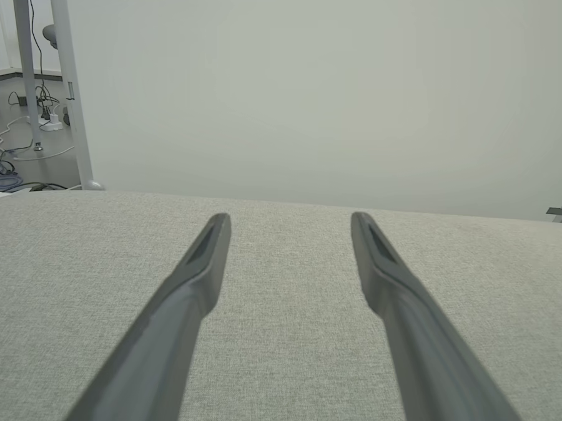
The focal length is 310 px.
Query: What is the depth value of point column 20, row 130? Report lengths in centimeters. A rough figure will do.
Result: The distance between the lens and point column 20, row 130 is 156 centimeters.
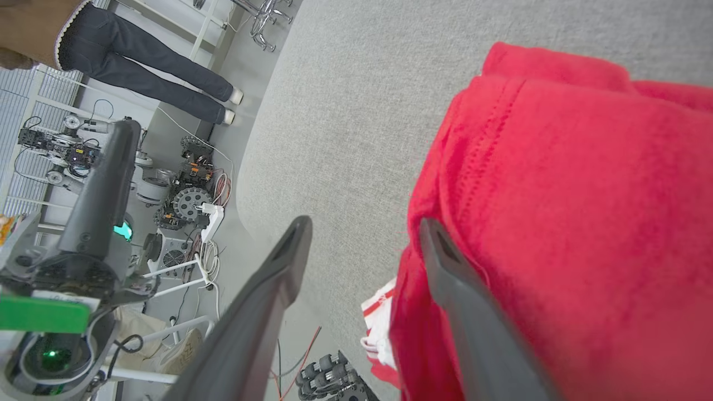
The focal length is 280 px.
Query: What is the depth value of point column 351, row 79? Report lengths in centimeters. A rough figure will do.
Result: The distance between the lens and point column 351, row 79 is 26 centimeters.
